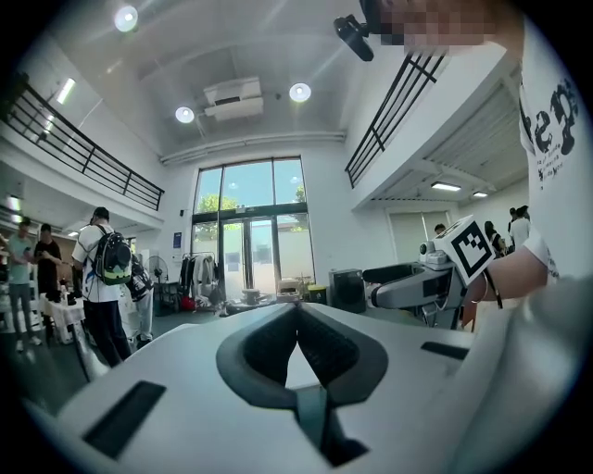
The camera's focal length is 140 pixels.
Between the spot at (182, 223) and the spot at (307, 154), the one that lies farther from the camera is the spot at (307, 154).
The camera sees the spot at (397, 243) at a depth of 401 centimeters.
For the spot at (339, 228) versus the spot at (363, 199), the deeper object is the spot at (339, 228).
Of the two, the spot at (360, 132) and the spot at (191, 210), the farther is the spot at (191, 210).
The spot at (360, 132) and the spot at (307, 154) sit about 191 centimeters from each other.
The spot at (339, 228) lies at a distance from the spot at (397, 243) of about 206 centimeters.
